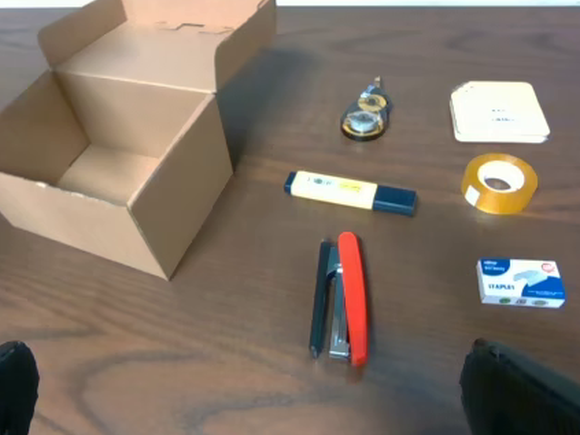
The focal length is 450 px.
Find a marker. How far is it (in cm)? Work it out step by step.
Pixel: (309, 185)
Edges: (287, 181), (415, 204)
Size in the image = √((415 - 287)² + (204 - 181)²) = 130 px
Real size ≈ 11.4 cm
Distance = focal length · real size / size in the image = 450 · 11.4 / 130 = 39.5 cm
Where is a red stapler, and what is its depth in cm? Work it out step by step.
Pixel: (339, 265)
Edges: (338, 240), (338, 357)
Size in the image = 357 - 240 = 117 px
Real size ≈ 9.1 cm
Distance = focal length · real size / size in the image = 450 · 9.1 / 117 = 35.0 cm
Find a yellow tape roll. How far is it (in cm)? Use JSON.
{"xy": [491, 166], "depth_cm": 38.3}
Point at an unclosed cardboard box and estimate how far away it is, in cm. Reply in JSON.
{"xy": [99, 165], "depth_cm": 49.5}
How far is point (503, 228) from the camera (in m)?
0.36
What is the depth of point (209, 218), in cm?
42.1
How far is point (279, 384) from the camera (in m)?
0.32
